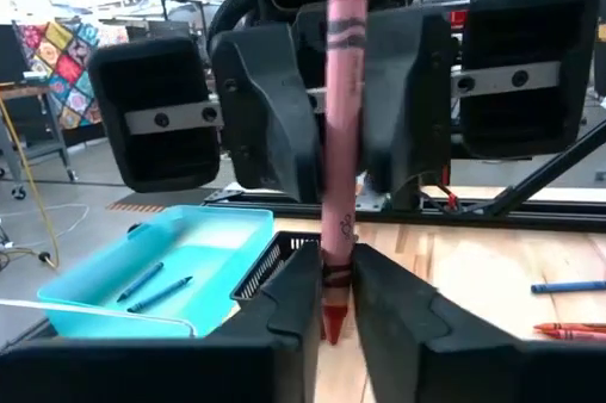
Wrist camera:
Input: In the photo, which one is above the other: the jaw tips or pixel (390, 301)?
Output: The jaw tips.
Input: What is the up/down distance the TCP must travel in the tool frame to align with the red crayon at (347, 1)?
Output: 6.6 cm up.
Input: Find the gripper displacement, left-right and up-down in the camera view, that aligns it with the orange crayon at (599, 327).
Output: 28.1 cm to the right, 19.7 cm down.
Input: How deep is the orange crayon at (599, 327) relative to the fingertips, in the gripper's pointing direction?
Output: Approx. 21.1 cm.
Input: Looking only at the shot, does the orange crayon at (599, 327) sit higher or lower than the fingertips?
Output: Lower.
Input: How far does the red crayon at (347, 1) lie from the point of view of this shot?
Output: Approx. 8.7 cm.
